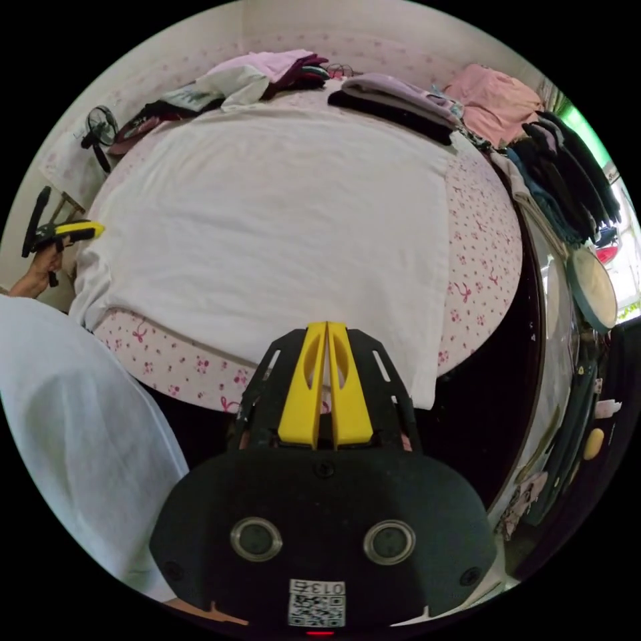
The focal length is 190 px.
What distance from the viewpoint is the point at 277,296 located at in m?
0.197

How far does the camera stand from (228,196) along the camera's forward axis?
0.217m

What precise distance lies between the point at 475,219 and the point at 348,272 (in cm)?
31.2

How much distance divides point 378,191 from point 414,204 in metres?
0.061

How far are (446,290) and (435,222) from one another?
11.9 centimetres

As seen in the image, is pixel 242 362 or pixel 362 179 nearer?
pixel 242 362

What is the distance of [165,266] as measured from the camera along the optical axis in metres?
0.194

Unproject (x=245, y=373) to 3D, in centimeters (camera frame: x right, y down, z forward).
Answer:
(-8.1, 5.1, 18.5)

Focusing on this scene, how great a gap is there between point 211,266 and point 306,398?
204mm

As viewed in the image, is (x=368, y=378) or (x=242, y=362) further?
(x=242, y=362)

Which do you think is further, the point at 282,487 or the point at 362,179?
the point at 362,179

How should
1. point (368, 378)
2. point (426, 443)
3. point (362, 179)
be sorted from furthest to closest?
1. point (426, 443)
2. point (362, 179)
3. point (368, 378)

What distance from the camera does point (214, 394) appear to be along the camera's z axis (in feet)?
0.584

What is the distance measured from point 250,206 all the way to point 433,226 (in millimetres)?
270

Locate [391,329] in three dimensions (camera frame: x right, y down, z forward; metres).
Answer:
(0.078, 0.005, 0.201)

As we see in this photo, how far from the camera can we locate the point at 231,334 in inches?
7.38

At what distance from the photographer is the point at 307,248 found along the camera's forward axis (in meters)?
0.209

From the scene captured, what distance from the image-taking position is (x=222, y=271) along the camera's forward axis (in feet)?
0.647

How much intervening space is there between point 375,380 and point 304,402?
1.28 inches

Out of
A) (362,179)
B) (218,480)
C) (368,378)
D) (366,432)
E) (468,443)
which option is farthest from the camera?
(468,443)

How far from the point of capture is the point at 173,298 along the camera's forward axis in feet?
0.620

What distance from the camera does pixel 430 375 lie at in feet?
0.643

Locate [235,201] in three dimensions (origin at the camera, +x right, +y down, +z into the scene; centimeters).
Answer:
(-12.1, -17.2, 21.5)
